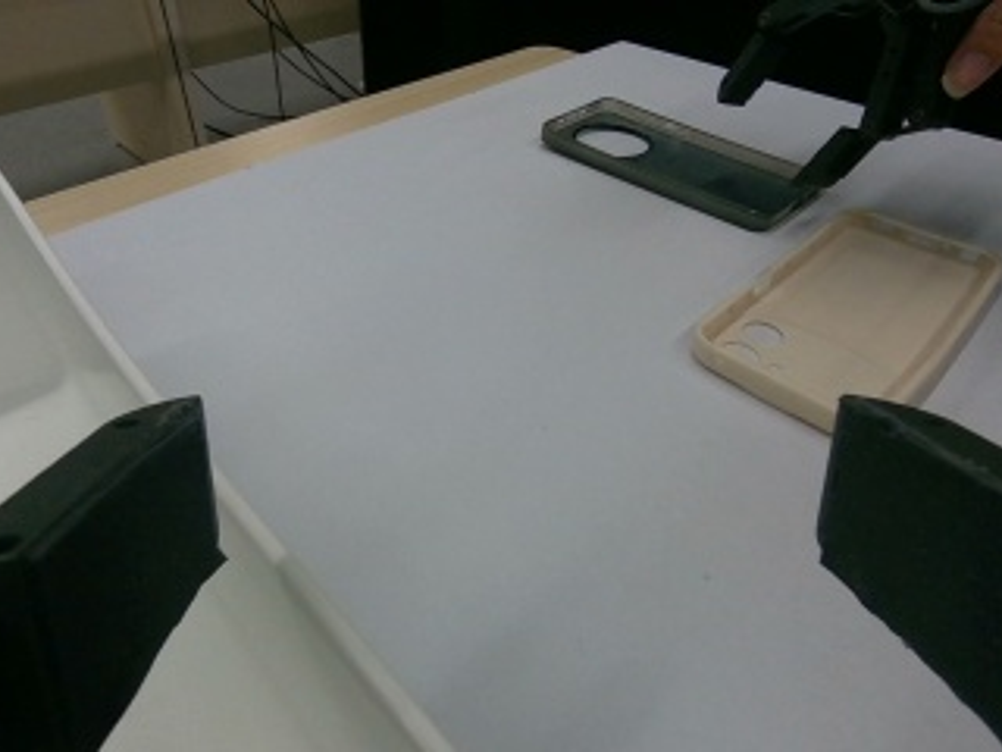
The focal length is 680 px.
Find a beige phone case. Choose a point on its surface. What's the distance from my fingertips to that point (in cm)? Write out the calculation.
Where the fingertips would meet: pixel (520, 421), depth ≈ 11.4 cm
Beige phone case: pixel (853, 321), depth ≈ 31.2 cm
Ahead = object depth - fingertip depth = 31.2 - 11.4 = 19.8 cm
Right of the fingertips ≈ 17.1 cm
Down from the fingertips ≈ -3.3 cm
Distance = √(ahead² + right² + down²) = √(19.8² + 17.1² + (-3.3)²) = 26.4 cm
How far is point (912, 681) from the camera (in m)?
0.189
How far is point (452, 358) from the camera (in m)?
0.291
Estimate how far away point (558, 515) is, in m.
0.231
